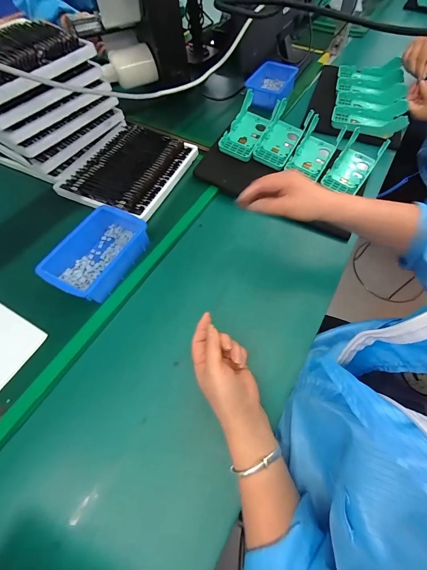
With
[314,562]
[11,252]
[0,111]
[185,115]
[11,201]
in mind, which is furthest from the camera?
[185,115]

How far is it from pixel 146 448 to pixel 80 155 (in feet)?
1.917

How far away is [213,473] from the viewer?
0.477 metres

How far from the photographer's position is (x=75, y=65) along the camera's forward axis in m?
0.467

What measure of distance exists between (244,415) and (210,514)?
9.02 inches

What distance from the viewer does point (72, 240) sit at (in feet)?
1.467

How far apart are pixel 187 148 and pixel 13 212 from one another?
371mm

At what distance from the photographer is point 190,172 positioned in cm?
53.8

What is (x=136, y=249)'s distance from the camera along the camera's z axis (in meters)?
0.446

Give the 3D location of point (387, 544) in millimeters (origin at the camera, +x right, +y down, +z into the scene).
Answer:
(123, 177, 185)

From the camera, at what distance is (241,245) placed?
51.6 cm

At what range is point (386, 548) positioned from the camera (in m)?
0.185

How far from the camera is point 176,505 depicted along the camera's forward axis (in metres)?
0.445

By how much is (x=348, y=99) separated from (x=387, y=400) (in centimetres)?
76.5

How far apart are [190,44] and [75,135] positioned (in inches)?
19.74

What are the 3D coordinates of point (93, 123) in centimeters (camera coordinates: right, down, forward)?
(-25.3, -35.6, 56.6)

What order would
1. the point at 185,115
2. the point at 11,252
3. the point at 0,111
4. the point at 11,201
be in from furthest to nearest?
1. the point at 185,115
2. the point at 11,201
3. the point at 11,252
4. the point at 0,111

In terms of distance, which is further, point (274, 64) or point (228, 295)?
point (274, 64)

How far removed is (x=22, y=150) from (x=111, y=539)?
636 millimetres

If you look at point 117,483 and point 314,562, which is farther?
point 117,483

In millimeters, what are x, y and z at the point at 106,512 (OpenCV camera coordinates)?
(-142, 314, 427)

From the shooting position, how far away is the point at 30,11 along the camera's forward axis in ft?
2.413
